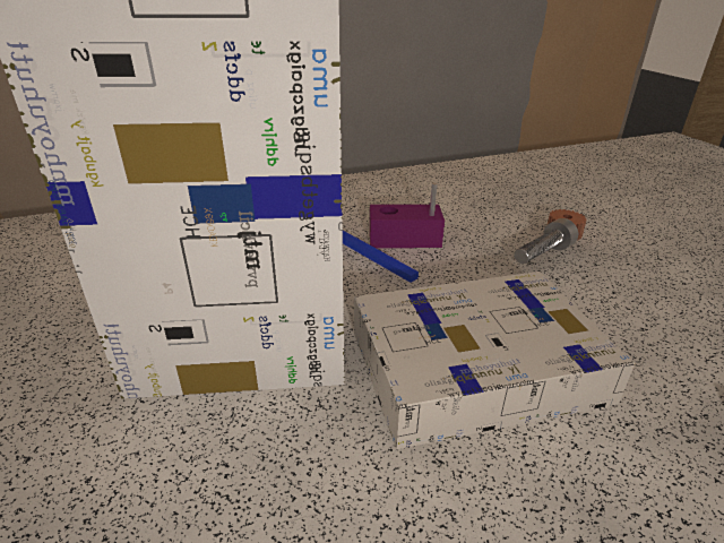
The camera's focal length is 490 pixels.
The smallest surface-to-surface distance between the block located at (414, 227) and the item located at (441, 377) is 0.115 metres.
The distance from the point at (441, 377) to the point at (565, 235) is 0.269 metres.
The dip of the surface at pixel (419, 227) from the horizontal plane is 90 degrees.
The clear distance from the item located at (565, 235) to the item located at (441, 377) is 0.056 metres.
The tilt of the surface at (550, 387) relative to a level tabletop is 90 degrees.
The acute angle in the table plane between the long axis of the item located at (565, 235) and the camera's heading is 49 degrees.
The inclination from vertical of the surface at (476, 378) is 90 degrees.
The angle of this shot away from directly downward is 58 degrees.
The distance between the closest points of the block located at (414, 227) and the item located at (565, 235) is 0.073 metres.
